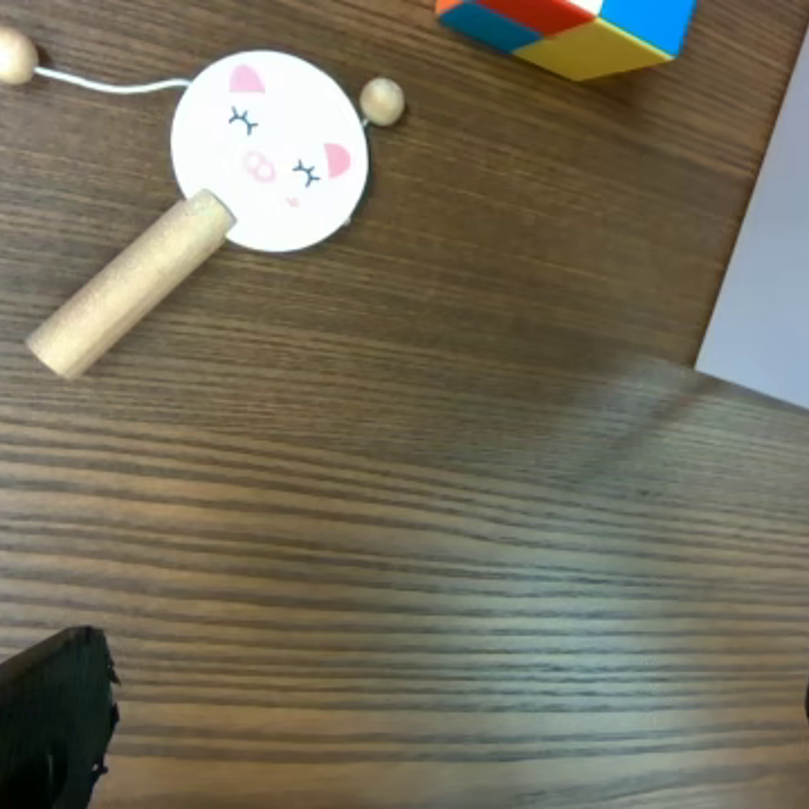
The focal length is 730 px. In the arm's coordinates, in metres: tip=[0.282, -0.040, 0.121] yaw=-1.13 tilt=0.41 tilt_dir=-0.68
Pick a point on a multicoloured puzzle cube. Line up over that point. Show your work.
Multicoloured puzzle cube: at (585, 37)
Where the gripper would land: (293, 397)
Offset right in the picture ~ 0.072 m
Offset up in the picture ~ 0.097 m
Picture right, in the arm's axes = (cos(yaw), sin(yaw)) = (cos(-1.13), sin(-1.13)) = (0.427, -0.904)
Picture up, in the arm's axes = (-sin(yaw), cos(yaw)) = (0.904, 0.427)
Move = offset right * picture right + offset up * picture up = 0.072 * (0.427, -0.904) + 0.097 * (0.904, 0.427) = (0.118, -0.024) m
New position = tip + move = (0.282, -0.040) + (0.118, -0.024) = (0.400, -0.064) m
Length of the move = sqrt(0.118**2 + (-0.024)**2) = 0.120 m
Lined up before moving (within 0.02 m)? 0.120 >= 0.02, so no
